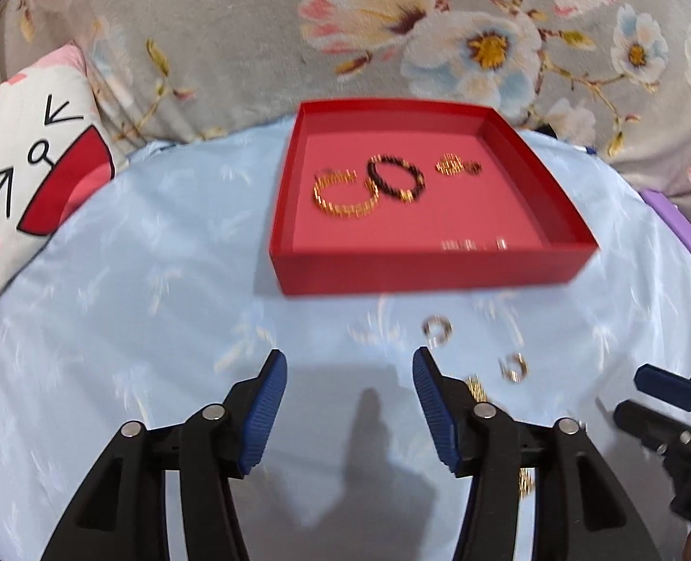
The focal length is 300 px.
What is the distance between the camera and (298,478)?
0.12m

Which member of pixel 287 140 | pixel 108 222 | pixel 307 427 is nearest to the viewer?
pixel 307 427

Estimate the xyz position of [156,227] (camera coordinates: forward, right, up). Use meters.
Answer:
(0.252, -0.190, 0.053)

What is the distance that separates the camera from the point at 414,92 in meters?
0.37

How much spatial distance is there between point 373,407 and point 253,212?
0.20 meters

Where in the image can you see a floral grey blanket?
[396, 35]

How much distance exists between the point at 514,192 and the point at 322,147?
0.727ft

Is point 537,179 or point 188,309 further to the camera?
point 537,179

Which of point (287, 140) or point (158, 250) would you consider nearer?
point (158, 250)

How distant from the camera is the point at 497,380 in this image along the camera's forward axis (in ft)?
0.51

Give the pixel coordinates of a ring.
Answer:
(457, 166)

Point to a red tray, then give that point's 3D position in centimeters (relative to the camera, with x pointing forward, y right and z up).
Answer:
(425, 265), at (17.5, 4.9, 0.9)

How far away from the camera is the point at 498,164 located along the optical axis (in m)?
0.30

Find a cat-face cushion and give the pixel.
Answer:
[20, 171]

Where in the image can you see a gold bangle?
[345,195]

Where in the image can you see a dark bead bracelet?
[396, 183]

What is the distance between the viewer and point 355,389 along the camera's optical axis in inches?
6.16

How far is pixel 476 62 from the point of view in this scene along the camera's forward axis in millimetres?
310

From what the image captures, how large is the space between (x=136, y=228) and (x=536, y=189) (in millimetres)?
413

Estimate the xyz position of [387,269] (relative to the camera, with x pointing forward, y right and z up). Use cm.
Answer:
(17.7, 2.6, 0.7)

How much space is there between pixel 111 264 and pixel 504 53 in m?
0.56

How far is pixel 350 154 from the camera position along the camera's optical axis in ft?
1.01

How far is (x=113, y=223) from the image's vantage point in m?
0.26
